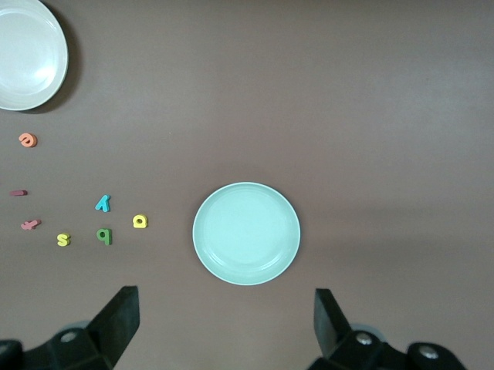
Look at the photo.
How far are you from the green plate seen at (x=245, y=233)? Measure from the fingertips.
The fingertips are 16.1 in from the green plate seen at (x=245, y=233).
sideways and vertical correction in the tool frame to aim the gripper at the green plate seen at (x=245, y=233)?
Aligning the claw with the green plate seen at (x=245, y=233) in gripper coordinates takes 0.3 in to the right and 3.0 in down.
